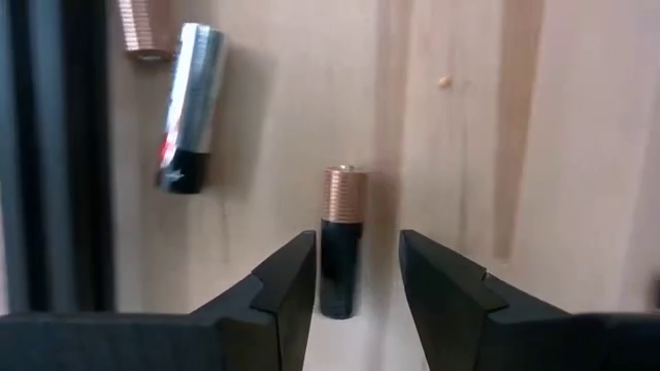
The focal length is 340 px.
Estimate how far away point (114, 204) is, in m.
0.107
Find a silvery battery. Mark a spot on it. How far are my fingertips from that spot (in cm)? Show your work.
Where the fingertips would meet: pixel (363, 246), depth ≈ 11.0 cm
Silvery battery: pixel (191, 108), depth ≈ 9.3 cm
Forward = object depth − fingertip depth = 9.3 − 11.0 = -1.7 cm
Right of the fingertips ≈ -5.0 cm
Down from the fingertips ≈ -4.1 cm
Total distance = √(forward² + right² + down²) = √((-1.7)² + (-5.0)² + (-4.1)²) = 6.7 cm
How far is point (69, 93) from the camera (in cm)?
9.4
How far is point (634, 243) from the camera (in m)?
0.120
